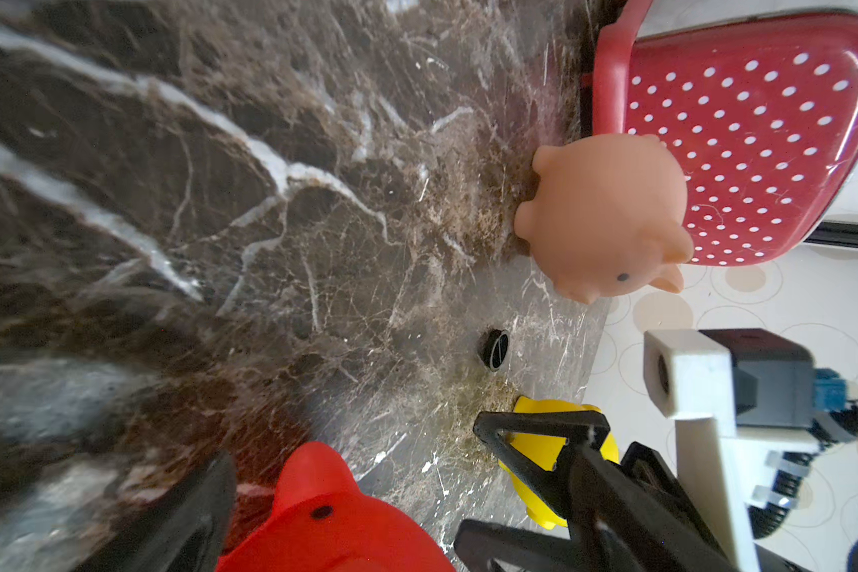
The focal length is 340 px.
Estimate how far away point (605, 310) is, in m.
0.704
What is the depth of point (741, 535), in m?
0.132
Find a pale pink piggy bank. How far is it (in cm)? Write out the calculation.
Position in the image: (604, 233)
Edge pixels: (591, 137), (611, 295)
Span in pixels = sqrt((611 - 591)**2 + (295 - 137)**2) = 159 px
Real span ~ 10.9 cm
Depth = focal length * real span / span in pixels = 340 * 10.9 / 159 = 23.3 cm
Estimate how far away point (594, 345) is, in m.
0.685
